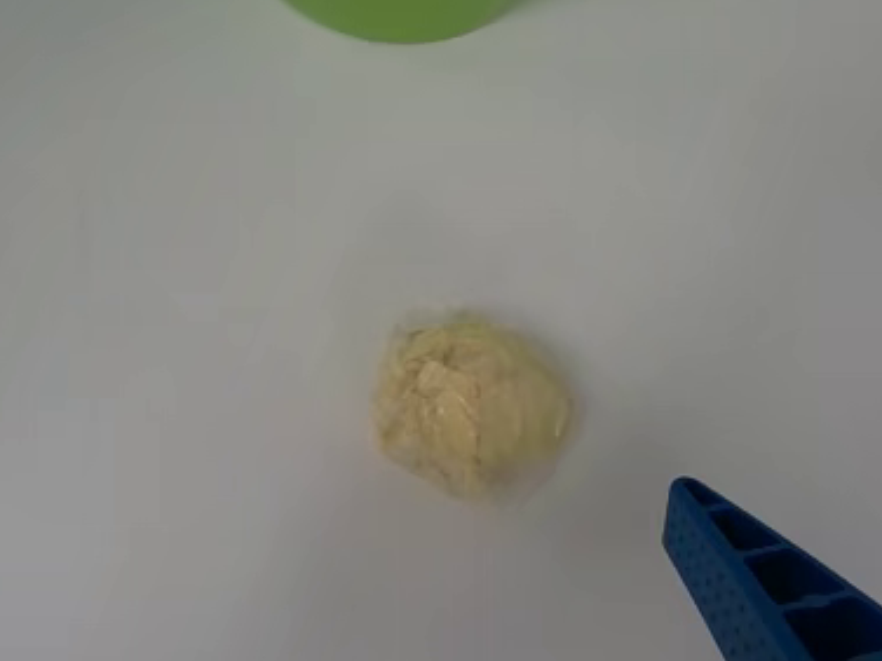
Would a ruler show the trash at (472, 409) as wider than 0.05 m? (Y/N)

Y

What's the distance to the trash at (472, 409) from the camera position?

29.7 cm.

